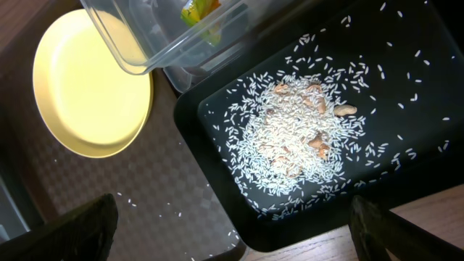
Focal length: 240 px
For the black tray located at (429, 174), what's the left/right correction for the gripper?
18.3 centimeters right.
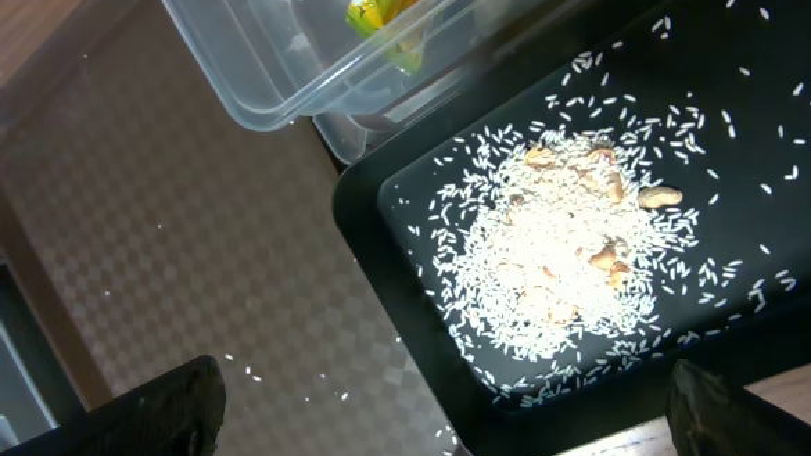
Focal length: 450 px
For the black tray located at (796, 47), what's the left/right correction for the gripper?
16.8 centimeters right.
